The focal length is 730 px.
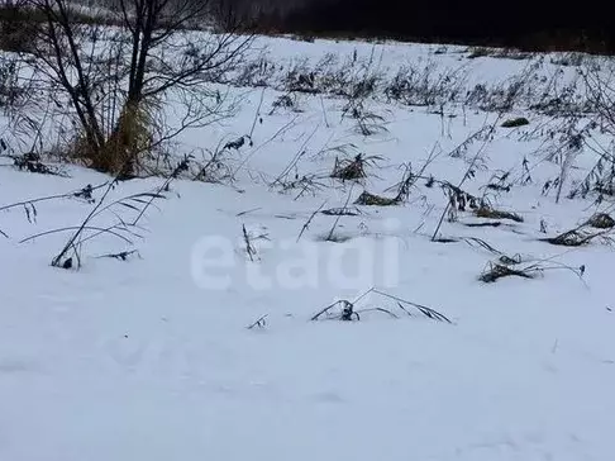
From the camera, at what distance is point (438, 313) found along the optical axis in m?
3.04

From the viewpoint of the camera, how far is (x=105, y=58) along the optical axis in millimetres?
6269

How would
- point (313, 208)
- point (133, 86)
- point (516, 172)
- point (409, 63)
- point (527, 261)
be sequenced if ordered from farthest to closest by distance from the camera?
point (409, 63) → point (516, 172) → point (133, 86) → point (313, 208) → point (527, 261)

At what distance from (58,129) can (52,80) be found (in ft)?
1.56

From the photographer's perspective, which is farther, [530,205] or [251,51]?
[251,51]

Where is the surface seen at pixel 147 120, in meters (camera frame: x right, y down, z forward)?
(-1.20, -0.82, 5.47)

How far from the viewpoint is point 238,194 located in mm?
4916

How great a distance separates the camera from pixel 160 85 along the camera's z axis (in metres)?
6.24

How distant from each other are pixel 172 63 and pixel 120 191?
2.21m

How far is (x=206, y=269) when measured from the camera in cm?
332

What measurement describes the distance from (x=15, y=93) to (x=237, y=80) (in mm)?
6903

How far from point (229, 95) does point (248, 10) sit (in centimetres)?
385

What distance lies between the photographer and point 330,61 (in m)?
16.1

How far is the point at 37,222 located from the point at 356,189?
2569 mm

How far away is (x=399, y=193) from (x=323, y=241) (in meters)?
1.35

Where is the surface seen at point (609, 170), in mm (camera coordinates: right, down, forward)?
(2913, -577, 7088)

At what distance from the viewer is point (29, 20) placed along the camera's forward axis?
17.5 feet

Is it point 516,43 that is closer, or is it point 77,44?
point 77,44

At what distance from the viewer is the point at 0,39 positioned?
22.1 feet

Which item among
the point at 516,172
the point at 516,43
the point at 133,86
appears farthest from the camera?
the point at 516,43

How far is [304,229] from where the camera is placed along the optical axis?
3995 mm

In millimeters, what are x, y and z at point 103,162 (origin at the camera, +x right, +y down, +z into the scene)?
(-1432, -473, 5091)

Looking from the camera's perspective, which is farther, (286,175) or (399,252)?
(286,175)
